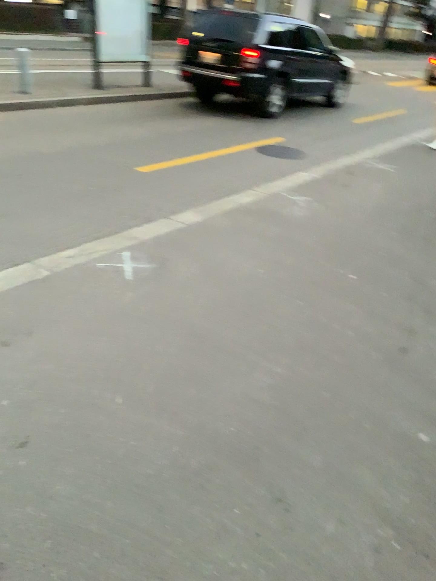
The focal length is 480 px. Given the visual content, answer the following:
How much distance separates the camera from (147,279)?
117 inches

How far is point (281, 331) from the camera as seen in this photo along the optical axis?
254cm

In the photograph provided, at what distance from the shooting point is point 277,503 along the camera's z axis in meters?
1.59

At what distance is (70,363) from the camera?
2.18m

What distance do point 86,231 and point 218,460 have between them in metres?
2.53

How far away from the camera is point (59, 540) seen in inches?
56.2

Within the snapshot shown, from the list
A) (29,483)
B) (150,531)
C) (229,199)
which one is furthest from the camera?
(229,199)

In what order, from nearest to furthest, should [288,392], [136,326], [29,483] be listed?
[29,483] → [288,392] → [136,326]

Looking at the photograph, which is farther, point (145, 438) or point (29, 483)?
point (145, 438)

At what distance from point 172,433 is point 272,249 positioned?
6.44 ft

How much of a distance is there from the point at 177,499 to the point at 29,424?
0.66 meters

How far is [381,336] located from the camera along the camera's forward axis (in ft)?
8.49

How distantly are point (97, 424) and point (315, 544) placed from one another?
0.89 m

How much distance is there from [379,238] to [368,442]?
242 centimetres

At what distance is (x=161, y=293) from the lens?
2.83 m

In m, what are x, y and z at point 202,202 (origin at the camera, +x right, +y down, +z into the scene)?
(-0.15, -0.80, 4.67)

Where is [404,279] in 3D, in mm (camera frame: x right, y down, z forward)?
(1275, -34, 3279)

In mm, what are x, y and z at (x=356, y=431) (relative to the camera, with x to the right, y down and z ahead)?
(551, 581, 1901)

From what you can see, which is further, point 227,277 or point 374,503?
point 227,277

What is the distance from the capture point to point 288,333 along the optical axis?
8.27 ft

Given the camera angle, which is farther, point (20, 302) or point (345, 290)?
point (345, 290)

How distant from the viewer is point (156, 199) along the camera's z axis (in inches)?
183

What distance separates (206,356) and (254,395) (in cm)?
34
